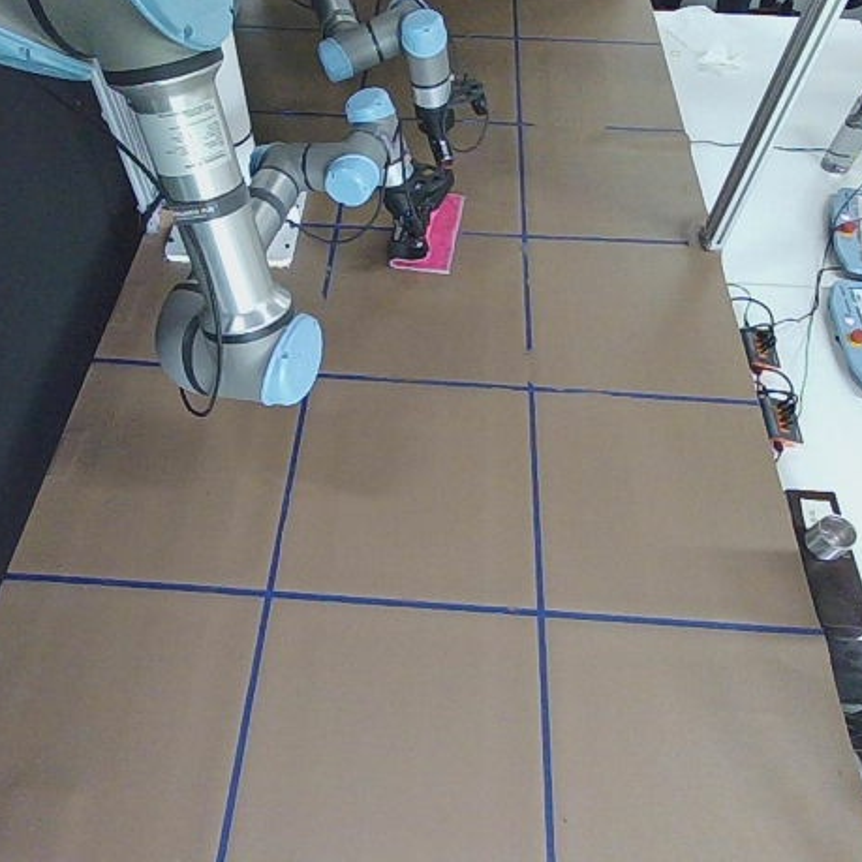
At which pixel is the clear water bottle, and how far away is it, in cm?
(859, 123), 166.6 cm
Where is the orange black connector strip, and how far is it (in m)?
(780, 415), 1.285 m
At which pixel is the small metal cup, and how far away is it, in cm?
(827, 538), 109.2 cm
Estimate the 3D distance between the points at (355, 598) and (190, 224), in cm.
58.0
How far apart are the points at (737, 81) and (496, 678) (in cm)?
188.2
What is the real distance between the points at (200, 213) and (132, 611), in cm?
60.6
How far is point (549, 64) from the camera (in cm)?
186.5
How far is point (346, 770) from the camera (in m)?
0.893
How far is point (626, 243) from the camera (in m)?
1.464
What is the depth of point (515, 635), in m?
0.992
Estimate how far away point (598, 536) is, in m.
1.083
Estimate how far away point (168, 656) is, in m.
0.976
